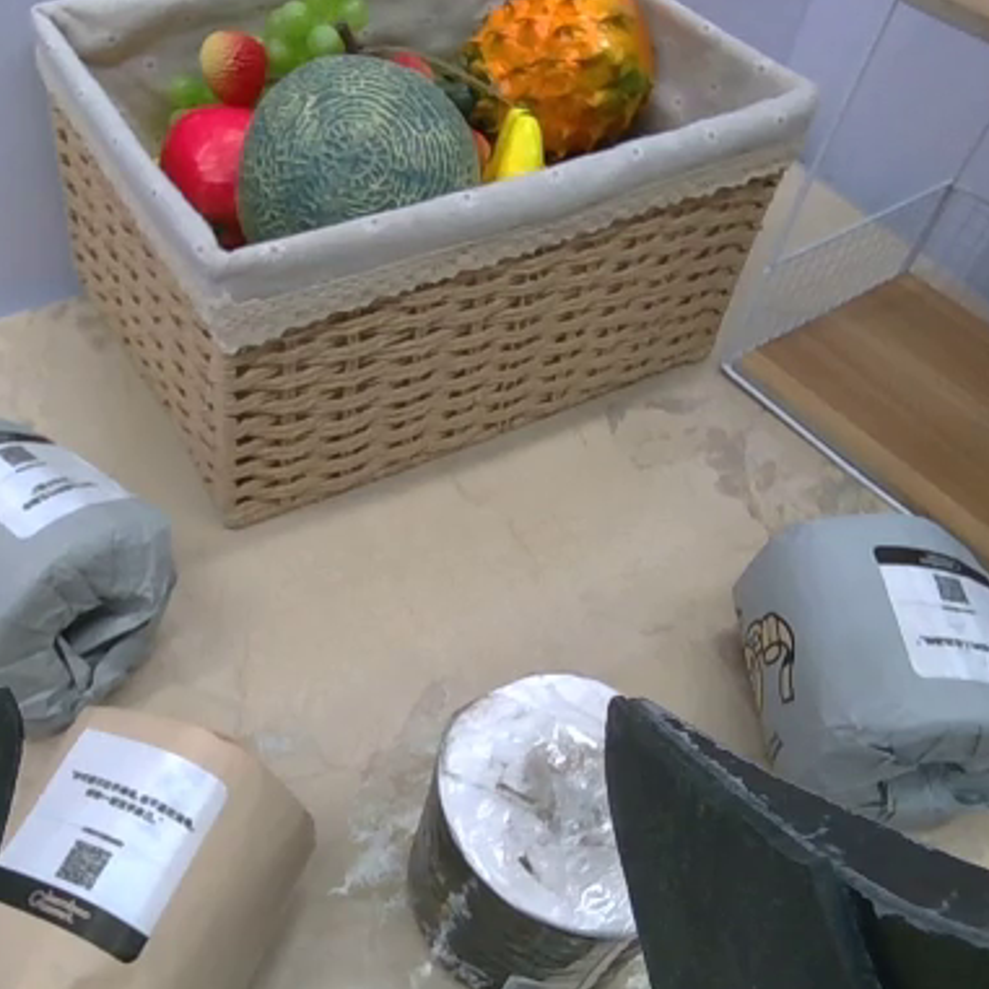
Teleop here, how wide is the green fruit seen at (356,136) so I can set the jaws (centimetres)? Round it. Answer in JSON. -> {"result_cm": 10}
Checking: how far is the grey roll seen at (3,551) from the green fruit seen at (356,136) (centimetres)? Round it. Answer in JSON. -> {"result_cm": 24}
